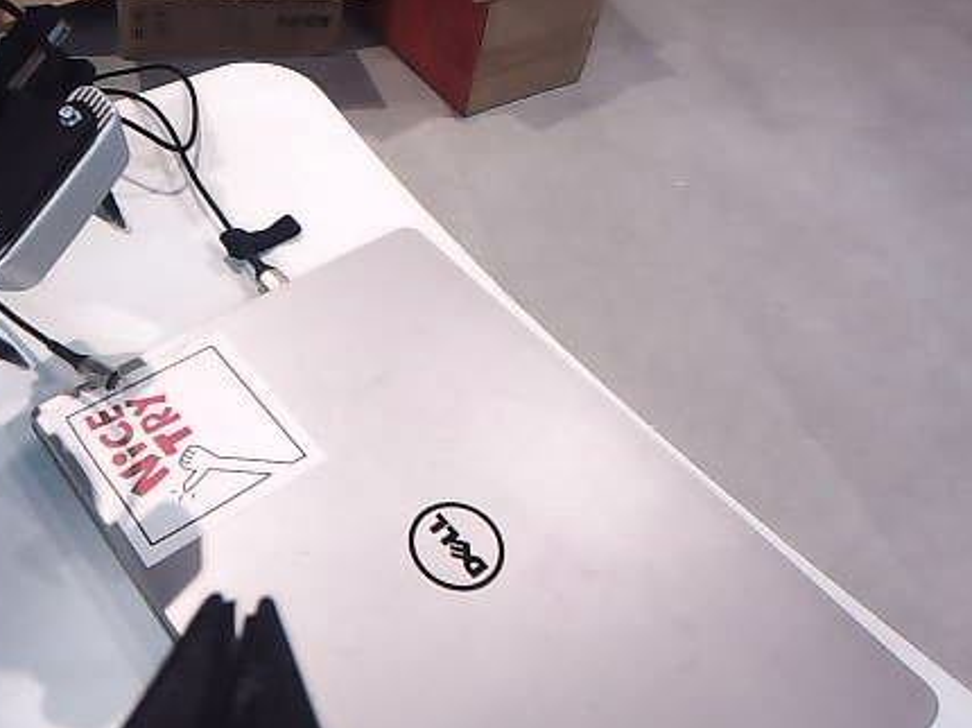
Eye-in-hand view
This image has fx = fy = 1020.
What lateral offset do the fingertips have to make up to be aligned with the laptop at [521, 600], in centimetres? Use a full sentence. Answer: The side offset from the fingertips to the laptop at [521, 600] works out to 7.7 centimetres right.
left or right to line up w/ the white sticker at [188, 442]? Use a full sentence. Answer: To grasp the white sticker at [188, 442], the jaws have to slide left.
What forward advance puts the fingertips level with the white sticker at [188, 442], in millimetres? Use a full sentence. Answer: Along the gripper's pointing direction, the white sticker at [188, 442] lies ahead of the fingertips by 278 millimetres.
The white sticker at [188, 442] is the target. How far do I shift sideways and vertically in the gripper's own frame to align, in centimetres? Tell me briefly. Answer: Go 6.4 centimetres left and 23.2 centimetres down.
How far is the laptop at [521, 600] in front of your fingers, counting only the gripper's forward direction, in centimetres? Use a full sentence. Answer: The forward distance from the fingertips along the approach axis to the laptop at [521, 600] is 21.8 centimetres.
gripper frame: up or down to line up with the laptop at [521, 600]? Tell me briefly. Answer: Move down.
